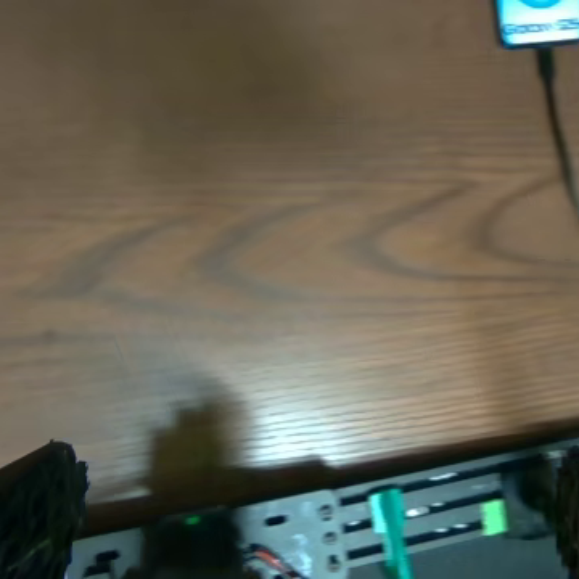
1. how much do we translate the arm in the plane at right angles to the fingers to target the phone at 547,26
17.4 centimetres to the right, 7.9 centimetres up
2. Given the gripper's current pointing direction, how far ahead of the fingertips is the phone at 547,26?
around 38.3 centimetres
